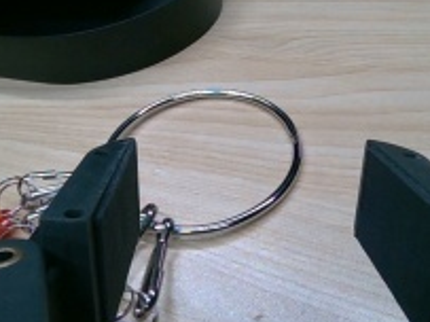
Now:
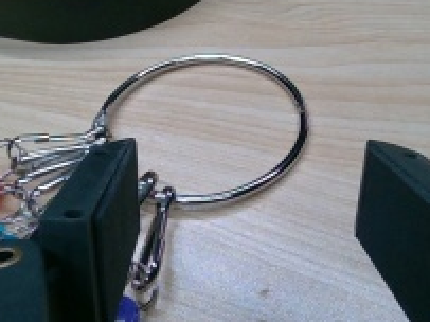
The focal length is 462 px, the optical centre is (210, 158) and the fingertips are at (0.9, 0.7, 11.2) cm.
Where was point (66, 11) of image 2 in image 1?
[74, 53]
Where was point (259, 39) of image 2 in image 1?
[255, 73]
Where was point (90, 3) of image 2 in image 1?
[97, 43]
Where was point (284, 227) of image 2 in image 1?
[278, 254]
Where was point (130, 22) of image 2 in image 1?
[134, 60]
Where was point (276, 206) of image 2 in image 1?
[270, 234]
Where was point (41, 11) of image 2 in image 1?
[51, 54]
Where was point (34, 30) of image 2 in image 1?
[45, 72]
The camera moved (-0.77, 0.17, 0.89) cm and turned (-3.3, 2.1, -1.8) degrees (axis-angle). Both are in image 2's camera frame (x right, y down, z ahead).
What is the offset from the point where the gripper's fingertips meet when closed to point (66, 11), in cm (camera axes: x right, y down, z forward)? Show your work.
Match in image 1: (74, 53)
Lens distortion: small
Without the rotation = (74, 53) rotated by (3.3, -2.1, 1.8) degrees = (57, 19)
Parallax in x = 57 − 66 = -9 px, too small to triangulate
Estimated depth ≈ 23.0 cm
Right of the camera = (x − centre x) × depth ÷ focal length = (66 − 210) × 23.0 ÷ 462 = -7.2 cm
Down from the camera = (y − centre y) × depth ÷ focal length = (11 − 158) × 23.0 ÷ 462 = -7.3 cm
Offset = (right, down, depth) − fingertips = (-7.2, -7.3, 23.0) − (0.9, 0.7, 11.2) = (-8.1, -8.0, 11.8) cm
Between the fingers? no
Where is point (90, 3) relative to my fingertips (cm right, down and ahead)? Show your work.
Match in image 1: (97, 43)
Lens distortion: small
Without the rotation = (97, 43) rotated by (3.3, -2.1, 1.8) degrees = (81, 9)
Parallax in x = 81 − 90 = -9 px, too small to triangulate
Estimated depth ≈ 22.8 cm
Right of the camera = (x − centre x) × depth ÷ focal length = (90 − 210) × 22.8 ÷ 462 = -5.9 cm
Down from the camera = (y − centre y) × depth ÷ focal length = (3 − 158) × 22.8 ÷ 462 = -7.6 cm
Offset = (right, down, depth) − fingertips = (-5.9, -7.6, 22.8) − (0.9, 0.7, 11.2) = (-6.8, -8.3, 11.6) cm
Between the fingers? no
